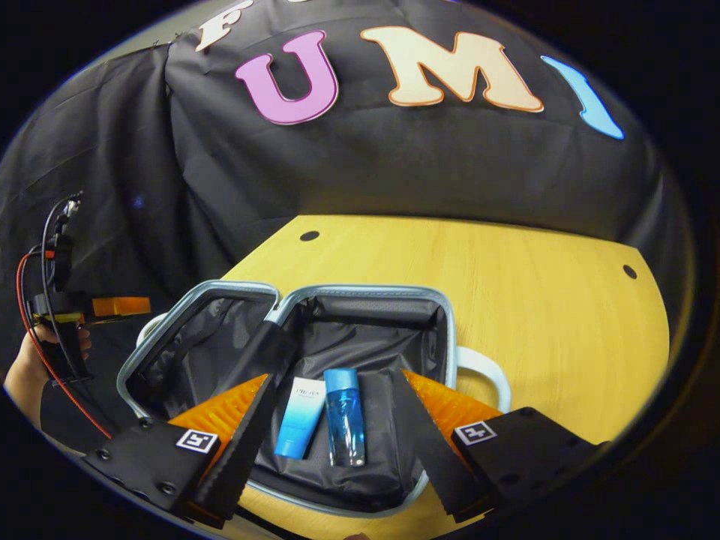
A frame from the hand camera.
(1) Measure the point at <465, 340> to the point at <334, 209>, straight line. (Unit: cm) Digits only.
Solution: 54.3
(2) Let me know the depth of the point at <465, 340>. (Unit: cm) Digits only.
Solution: 32.6
(3) The point at <435, 159> — depth (cm)? Digits only.
Solution: 50.2
(4) How far is the point at <294, 204> beyond the point at <307, 423> as seen from the camera (cm)? Digits only.
Solution: 49.6
(5) Which has the larger distance to the camera, the point at <517, 331> or the point at <334, 209>?
Solution: point at <334, 209>
(6) In this picture, how far from the camera is the point at <242, 289> (cm)? Digits only.
Solution: 39.7
